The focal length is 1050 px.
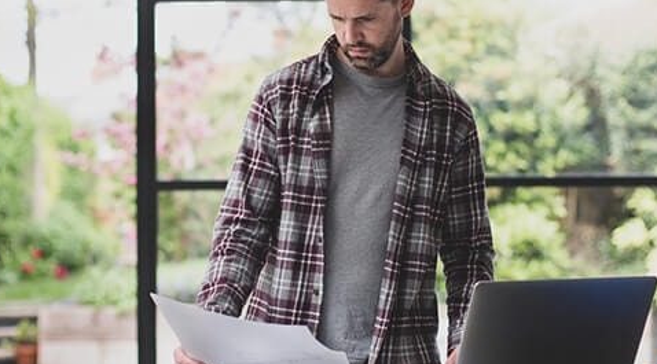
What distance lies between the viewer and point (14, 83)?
8024 millimetres

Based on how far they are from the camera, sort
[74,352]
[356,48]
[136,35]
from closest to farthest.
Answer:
[356,48] < [136,35] < [74,352]

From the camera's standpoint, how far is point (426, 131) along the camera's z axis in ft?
6.89

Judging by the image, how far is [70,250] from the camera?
27.8 ft

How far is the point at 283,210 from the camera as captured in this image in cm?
206

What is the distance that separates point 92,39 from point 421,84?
573 cm

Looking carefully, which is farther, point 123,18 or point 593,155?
point 123,18

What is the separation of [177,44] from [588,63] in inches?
59.9

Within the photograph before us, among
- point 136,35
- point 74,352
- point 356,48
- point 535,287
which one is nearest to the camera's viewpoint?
point 535,287

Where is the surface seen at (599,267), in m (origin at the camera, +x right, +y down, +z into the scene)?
(1.02, 0.32, 3.92)

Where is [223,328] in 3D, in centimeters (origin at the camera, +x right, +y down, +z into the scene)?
(-16, 22, 158)

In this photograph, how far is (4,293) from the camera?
8.25 m

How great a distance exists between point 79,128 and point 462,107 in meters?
6.44

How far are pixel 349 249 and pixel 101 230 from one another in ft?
22.1

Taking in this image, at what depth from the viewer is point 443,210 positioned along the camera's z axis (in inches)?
83.7

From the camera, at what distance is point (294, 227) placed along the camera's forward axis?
80.8 inches

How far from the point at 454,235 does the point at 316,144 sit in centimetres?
34

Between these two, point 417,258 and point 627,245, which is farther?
point 627,245

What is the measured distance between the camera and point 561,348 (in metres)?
1.58

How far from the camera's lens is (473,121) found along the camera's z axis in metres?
2.17

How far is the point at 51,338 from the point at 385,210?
5.35 m

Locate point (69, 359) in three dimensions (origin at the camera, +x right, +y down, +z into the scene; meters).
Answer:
(-1.70, 1.17, 6.93)

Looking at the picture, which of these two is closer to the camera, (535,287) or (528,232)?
(535,287)
